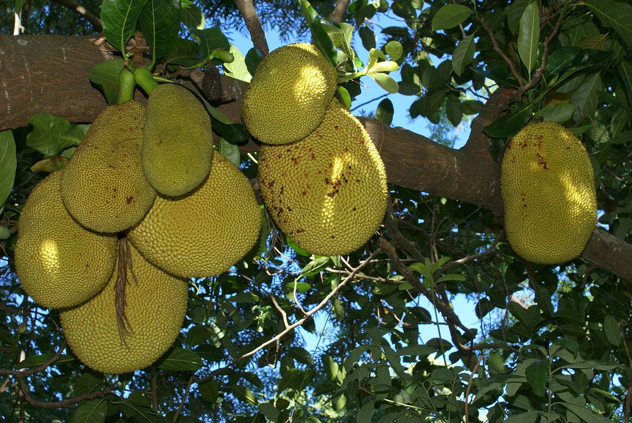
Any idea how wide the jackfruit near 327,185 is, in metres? Around 0.276 m.
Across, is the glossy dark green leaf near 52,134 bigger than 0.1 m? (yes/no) No.
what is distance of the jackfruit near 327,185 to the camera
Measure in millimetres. Around 1790 mm.
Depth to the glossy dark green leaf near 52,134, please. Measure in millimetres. Around 1809 mm.
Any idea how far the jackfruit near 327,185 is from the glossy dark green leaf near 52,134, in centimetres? Around 59.8 cm.
